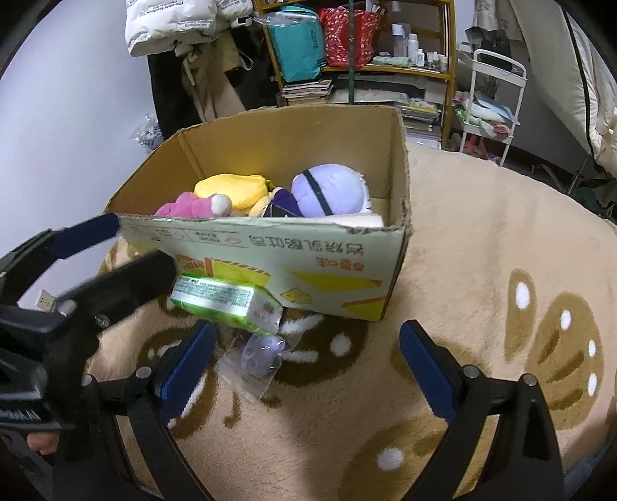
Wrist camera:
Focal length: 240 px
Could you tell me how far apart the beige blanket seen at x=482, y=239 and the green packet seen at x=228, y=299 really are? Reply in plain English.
Roughly 25.4 centimetres.
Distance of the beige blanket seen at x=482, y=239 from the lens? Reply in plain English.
The camera is 20.7 centimetres from the beige blanket seen at x=482, y=239.
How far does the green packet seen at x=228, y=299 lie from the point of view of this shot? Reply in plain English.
Roughly 14.7 centimetres.
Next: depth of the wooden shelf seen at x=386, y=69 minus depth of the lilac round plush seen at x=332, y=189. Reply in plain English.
43.6 centimetres.
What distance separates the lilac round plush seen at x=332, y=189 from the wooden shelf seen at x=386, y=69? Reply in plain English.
~80.4 centimetres
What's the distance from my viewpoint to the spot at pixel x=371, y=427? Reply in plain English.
Depth: 14.1 centimetres.
